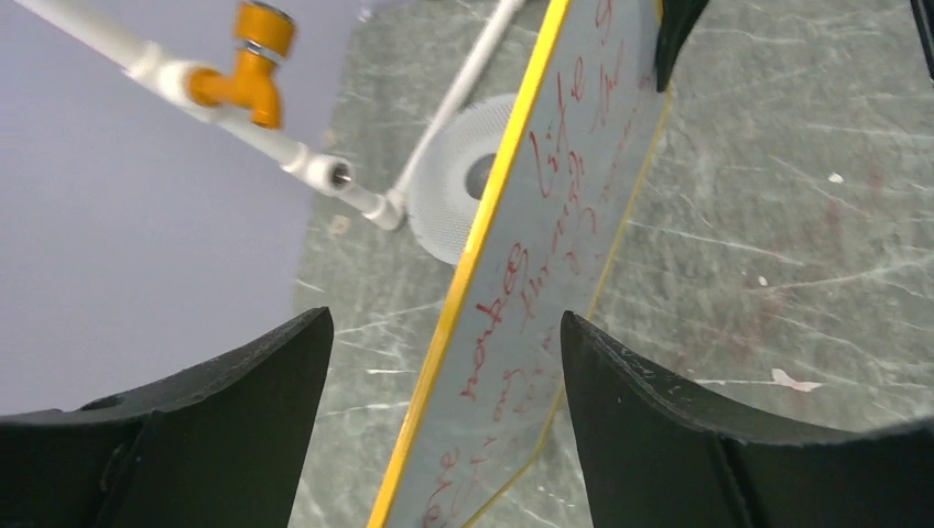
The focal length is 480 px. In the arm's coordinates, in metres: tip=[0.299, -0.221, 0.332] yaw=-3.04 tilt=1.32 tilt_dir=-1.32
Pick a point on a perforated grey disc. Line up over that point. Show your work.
Perforated grey disc: at (452, 171)
Spot straight below the gripper: (643, 414)
Error right in the image ~ -0.156 m
Error up in the image ~ 0.255 m
Image right, in the arm's axes = (cos(yaw), sin(yaw)) = (cos(-3.04), sin(-3.04)) = (-0.995, -0.101)
Image up, in the arm's axes = (-sin(yaw), cos(yaw)) = (0.101, -0.995)
Move = error right * image right + error up * image up = -0.156 * (-0.995, -0.101) + 0.255 * (0.101, -0.995) = (0.181, -0.238) m
Target = tip + move = (0.299, -0.221) + (0.181, -0.238) = (0.480, -0.459) m
Length of the move = sqrt(0.181**2 + (-0.238)**2) = 0.299 m
Lined up already (within 0.02 m)? 0.299 >= 0.02, so no
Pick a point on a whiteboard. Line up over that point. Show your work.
Whiteboard: at (588, 112)
Spot straight below the gripper: (643, 414)
Error right in the image ~ 0.035 m (as if seen from straight overhead; perspective puts the point's pixel left of the landing spot)
Error up in the image ~ 0.123 m
Image right, in the arm's axes = (cos(yaw), sin(yaw)) = (cos(-3.04), sin(-3.04)) = (-0.995, -0.101)
Image up, in the arm's axes = (-sin(yaw), cos(yaw)) = (0.101, -0.995)
Move = error right * image right + error up * image up = 0.035 * (-0.995, -0.101) + 0.123 * (0.101, -0.995) = (-0.022, -0.126) m
Target = tip + move = (0.299, -0.221) + (-0.022, -0.126) = (0.277, -0.347) m
Length of the move = sqrt((-0.022)**2 + (-0.126)**2) = 0.128 m
Lined up already (within 0.02 m)? 0.128 >= 0.02, so no
